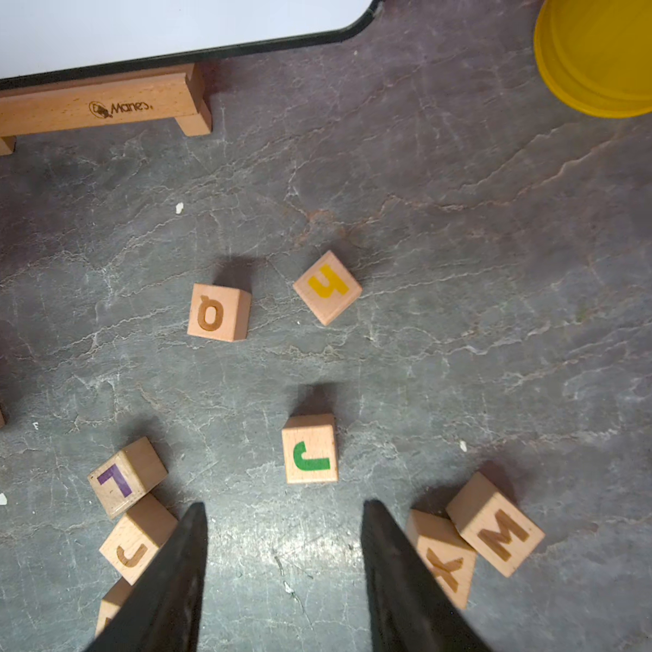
Give the sideways direction in the photo in which the yellow pail must be moved to align with the gripper. left
Does moving the gripper forward 30 centimeters result in the fingertips passing the yellow pail? yes
Should a helper move the wooden stand at (x=158, y=93) left or right, as seen here, to put it in line with the gripper? right
How should the gripper move sideways to get away from the light-wood letter block at (x=491, y=524): to the left or to the right? left
To reach the wooden stand at (x=158, y=93), which vertical direction in the picture must the light-wood letter block at (x=491, y=524) travel? up
